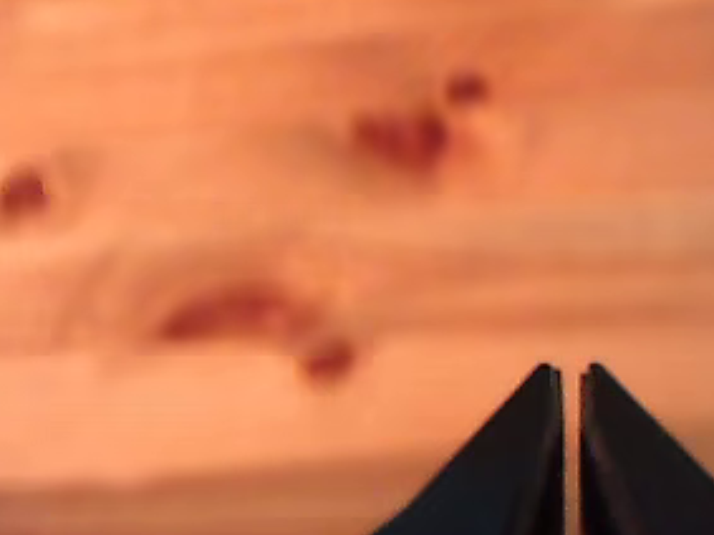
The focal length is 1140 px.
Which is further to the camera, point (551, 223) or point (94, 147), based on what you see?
point (94, 147)

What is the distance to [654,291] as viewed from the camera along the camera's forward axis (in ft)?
0.93

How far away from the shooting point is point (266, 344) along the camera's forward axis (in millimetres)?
315

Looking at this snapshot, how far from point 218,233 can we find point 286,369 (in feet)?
0.21

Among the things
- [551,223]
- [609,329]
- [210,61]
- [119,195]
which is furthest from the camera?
[210,61]

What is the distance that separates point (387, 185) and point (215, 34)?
0.418 feet

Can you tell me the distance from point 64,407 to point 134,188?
85 millimetres

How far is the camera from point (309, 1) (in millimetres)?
432

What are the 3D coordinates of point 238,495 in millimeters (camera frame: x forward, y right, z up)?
(284, -27, -53)

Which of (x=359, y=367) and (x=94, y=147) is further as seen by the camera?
(x=94, y=147)

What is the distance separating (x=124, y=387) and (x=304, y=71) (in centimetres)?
13.3

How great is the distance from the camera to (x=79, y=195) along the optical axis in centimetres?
39.0

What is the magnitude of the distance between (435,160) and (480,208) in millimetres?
29

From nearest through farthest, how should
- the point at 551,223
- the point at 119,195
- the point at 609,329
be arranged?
the point at 609,329 → the point at 551,223 → the point at 119,195

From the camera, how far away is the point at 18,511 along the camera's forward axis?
0.30 metres

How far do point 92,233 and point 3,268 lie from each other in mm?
28

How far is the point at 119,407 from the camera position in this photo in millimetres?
317

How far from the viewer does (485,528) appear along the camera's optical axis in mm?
94

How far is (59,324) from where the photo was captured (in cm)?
34.8

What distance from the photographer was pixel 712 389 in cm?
25.6

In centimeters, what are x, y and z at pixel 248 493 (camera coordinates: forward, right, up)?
(28.3, -2.4, -5.3)

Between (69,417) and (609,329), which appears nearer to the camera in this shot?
(609,329)

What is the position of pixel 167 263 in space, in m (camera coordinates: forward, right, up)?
(0.351, -0.054, 0.002)
